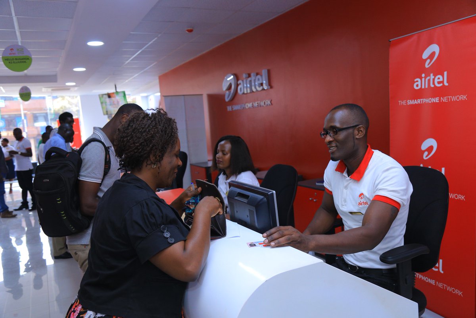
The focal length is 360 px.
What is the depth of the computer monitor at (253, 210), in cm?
163.6
